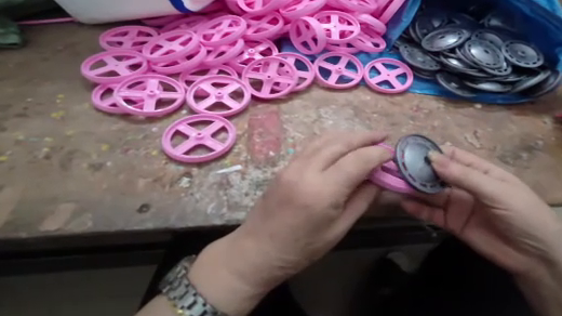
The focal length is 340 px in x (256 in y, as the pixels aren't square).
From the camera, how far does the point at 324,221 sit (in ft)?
0.788

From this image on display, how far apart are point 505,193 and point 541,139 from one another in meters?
0.207

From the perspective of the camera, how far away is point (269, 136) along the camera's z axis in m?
0.372

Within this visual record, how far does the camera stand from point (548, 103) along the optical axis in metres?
0.407

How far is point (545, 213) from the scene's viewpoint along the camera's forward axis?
23.2cm

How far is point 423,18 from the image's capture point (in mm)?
451

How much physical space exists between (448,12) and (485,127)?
0.260 meters

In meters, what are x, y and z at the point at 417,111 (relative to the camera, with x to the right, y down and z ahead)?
(0.164, -0.068, 0.395)

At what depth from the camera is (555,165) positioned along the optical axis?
13.95 inches

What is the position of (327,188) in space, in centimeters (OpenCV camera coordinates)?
(3.0, 2.4, 23.0)

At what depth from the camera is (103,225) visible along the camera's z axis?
1.038 feet

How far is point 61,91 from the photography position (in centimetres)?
40.5

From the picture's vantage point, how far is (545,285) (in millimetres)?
244

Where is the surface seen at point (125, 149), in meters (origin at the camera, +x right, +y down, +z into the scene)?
(-0.141, -0.015, 0.360)
